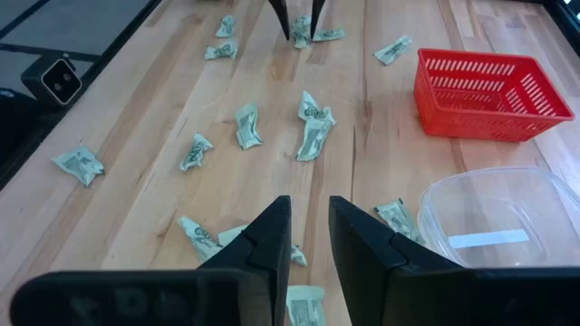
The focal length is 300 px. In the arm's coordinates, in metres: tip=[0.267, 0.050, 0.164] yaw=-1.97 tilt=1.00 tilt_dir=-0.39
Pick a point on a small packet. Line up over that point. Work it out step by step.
Small packet: at (79, 163)
Spot straight below the gripper: (304, 307)
Offset right in the image ≈ -0.243 m
Offset up in the image ≈ 0.141 m
Image right, in the arm's axes = (cos(yaw), sin(yaw)) = (cos(-1.97), sin(-1.97)) = (-0.389, -0.921)
Image up, in the arm's axes = (-sin(yaw), cos(yaw)) = (0.921, -0.389)
Move = offset right * image right + offset up * image up = -0.243 * (-0.389, -0.921) + 0.141 * (0.921, -0.389) = (0.224, 0.169) m
Goal = tip + move = (0.267, 0.050) + (0.224, 0.169) = (0.491, 0.219) m
Length of the move = sqrt(0.224^2 + 0.169^2) = 0.281 m
Lined up already (within 0.02 m)? 0.281 >= 0.02, so no
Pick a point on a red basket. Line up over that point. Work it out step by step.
Red basket: at (488, 98)
Spot straight below the gripper: (304, 307)
Offset right in the image ≈ 0.265 m
Offset up in the image ≈ 0.266 m
Image right, in the arm's axes = (cos(yaw), sin(yaw)) = (cos(-1.97), sin(-1.97)) = (-0.389, -0.921)
Image up, in the arm's axes = (-sin(yaw), cos(yaw)) = (0.921, -0.389)
Move = offset right * image right + offset up * image up = 0.265 * (-0.389, -0.921) + 0.266 * (0.921, -0.389) = (0.142, -0.348) m
Goal = tip + move = (0.267, 0.050) + (0.142, -0.348) = (0.409, -0.298) m
Length of the move = sqrt(0.142^2 + (-0.348)^2) = 0.376 m
Lined up already (within 0.02 m)? 0.376 >= 0.02, so no
